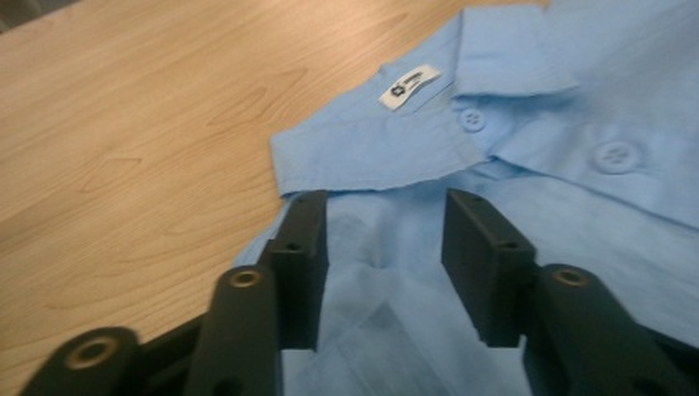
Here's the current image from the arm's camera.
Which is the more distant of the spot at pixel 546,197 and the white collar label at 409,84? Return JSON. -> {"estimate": "white collar label at 409,84"}
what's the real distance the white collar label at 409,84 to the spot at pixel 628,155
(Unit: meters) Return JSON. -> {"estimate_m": 0.10}
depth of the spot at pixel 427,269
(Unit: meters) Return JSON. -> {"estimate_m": 0.11}
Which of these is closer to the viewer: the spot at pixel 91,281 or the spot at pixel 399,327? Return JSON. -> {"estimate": "spot at pixel 399,327"}
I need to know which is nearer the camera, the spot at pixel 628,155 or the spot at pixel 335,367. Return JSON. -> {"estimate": "spot at pixel 335,367"}
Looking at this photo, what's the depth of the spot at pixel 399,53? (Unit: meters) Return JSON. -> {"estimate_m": 0.20}
